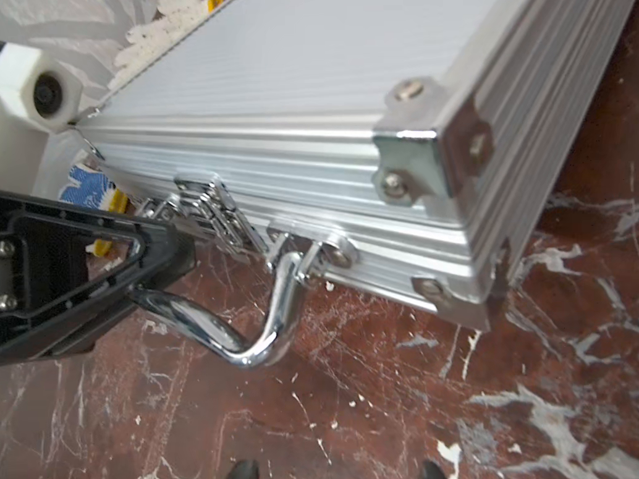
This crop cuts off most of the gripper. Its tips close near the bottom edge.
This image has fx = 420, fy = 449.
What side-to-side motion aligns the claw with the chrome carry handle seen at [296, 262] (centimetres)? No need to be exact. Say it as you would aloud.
left: one centimetre
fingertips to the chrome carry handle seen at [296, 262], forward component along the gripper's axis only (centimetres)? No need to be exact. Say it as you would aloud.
five centimetres
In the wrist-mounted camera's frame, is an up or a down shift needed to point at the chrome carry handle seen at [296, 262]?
up
